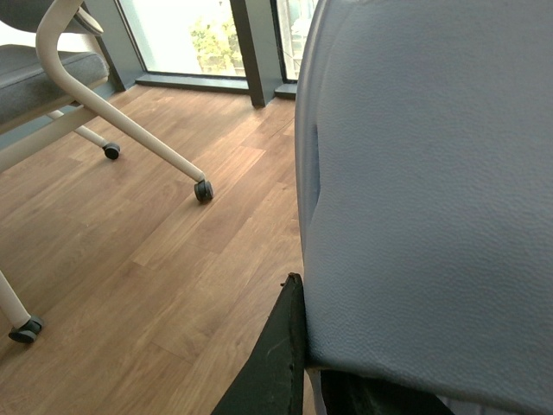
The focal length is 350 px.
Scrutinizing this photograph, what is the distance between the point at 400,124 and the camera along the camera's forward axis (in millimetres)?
66

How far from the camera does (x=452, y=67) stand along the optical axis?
0.063m

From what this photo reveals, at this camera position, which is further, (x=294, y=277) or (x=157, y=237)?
(x=157, y=237)

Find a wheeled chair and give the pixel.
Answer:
(129, 120)

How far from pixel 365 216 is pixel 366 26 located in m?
0.042

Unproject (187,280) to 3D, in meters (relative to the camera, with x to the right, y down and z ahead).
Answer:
(-0.195, 0.150, 0.757)

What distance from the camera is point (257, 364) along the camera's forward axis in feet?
0.210

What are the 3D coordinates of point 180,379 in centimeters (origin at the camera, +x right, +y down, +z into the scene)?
(-16.7, 29.4, 60.0)

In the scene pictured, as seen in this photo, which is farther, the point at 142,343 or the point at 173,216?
the point at 173,216

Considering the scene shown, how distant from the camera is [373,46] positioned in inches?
2.86

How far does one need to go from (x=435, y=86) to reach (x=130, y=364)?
0.715 m

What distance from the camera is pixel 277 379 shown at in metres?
0.061

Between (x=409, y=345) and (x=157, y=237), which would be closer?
(x=409, y=345)

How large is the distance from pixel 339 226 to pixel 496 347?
3.5 centimetres

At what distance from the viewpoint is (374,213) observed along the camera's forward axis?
67mm

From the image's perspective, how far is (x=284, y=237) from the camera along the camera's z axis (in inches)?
31.42

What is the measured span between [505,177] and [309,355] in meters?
0.050

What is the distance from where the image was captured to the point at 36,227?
1.007m
